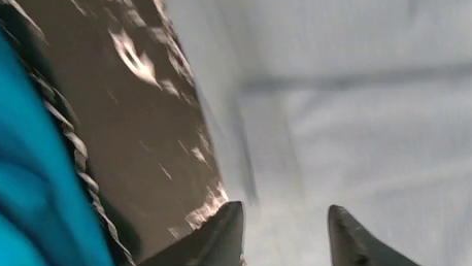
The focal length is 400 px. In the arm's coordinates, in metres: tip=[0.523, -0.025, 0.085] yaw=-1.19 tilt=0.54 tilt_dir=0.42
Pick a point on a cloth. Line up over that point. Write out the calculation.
Cloth: at (28, 223)
Where the gripper would land: (289, 153)
Gap right in the picture: about -0.138 m
Gap up in the picture: about -0.035 m
Picture right, in the arm's axes = (cos(yaw), sin(yaw)) = (cos(-1.19), sin(-1.19)) = (0.372, -0.928)
Picture up, in the arm's axes = (-sin(yaw), cos(yaw)) = (0.928, 0.372)
Move = gap right * picture right + gap up * picture up = -0.138 * (0.372, -0.928) + (-0.035) * (0.928, 0.372) = (-0.084, 0.115) m
New position = tip + move = (0.523, -0.025) + (-0.084, 0.115) = (0.439, 0.090) m
Length of the move = sqrt((-0.084)^2 + 0.115^2) = 0.142 m
Lined up before moving (within 0.02 m)? 0.142 >= 0.02, so no
